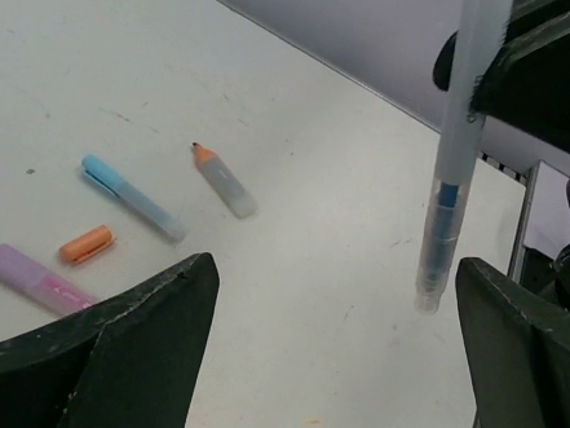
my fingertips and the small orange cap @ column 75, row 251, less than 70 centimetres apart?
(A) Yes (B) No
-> (A) Yes
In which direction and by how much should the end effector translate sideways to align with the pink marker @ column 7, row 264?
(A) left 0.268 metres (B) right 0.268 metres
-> (A) left 0.268 metres
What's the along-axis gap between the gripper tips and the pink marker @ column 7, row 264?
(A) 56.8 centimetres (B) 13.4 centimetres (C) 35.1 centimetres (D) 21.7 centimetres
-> (B) 13.4 centimetres
